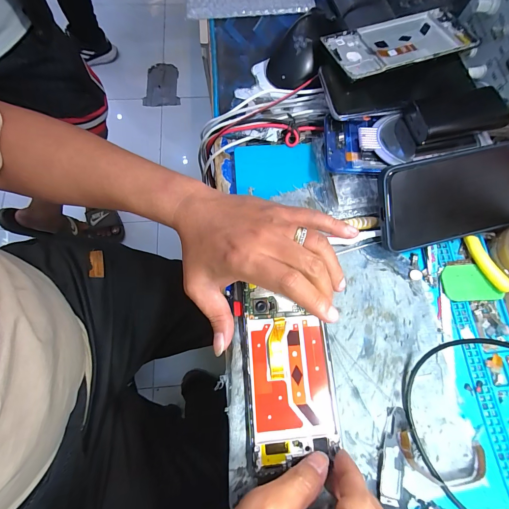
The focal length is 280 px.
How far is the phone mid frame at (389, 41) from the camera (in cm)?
31.6
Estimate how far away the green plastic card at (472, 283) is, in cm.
27.4
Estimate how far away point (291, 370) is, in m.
0.240
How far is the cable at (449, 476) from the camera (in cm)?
22.7
